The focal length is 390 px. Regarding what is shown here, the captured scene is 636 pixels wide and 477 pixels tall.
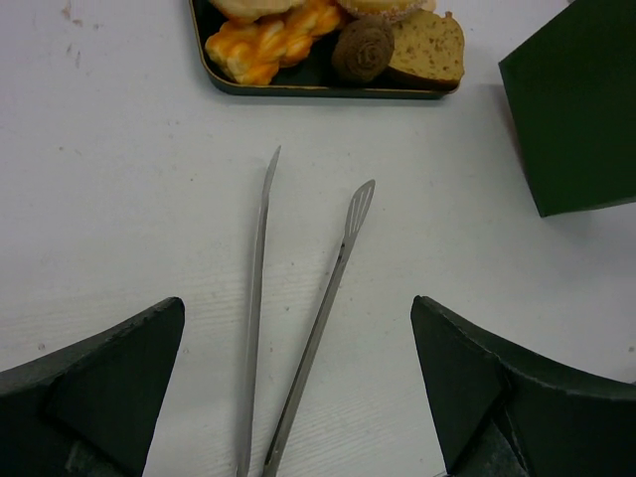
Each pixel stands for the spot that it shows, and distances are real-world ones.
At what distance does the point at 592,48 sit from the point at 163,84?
419 mm

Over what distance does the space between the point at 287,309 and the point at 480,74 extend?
1.435 ft

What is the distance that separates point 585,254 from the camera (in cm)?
48.5

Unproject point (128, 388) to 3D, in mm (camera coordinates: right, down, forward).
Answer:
(-52, 39, 103)

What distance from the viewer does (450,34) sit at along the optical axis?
449mm

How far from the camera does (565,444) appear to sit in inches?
2.42

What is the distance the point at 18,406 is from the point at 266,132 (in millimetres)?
341

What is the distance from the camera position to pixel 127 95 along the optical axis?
0.34m

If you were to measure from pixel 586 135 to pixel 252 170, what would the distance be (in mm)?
350

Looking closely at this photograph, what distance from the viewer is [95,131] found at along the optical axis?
0.32 metres

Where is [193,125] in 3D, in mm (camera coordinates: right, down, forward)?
(-120, -106, 352)

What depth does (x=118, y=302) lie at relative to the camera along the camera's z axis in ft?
0.92

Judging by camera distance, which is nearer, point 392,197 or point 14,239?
point 14,239

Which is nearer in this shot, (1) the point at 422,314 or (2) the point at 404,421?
(1) the point at 422,314

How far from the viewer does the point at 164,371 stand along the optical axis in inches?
5.06

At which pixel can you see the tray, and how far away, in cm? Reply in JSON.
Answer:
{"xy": [318, 87], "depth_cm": 39.4}

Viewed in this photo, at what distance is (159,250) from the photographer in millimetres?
304
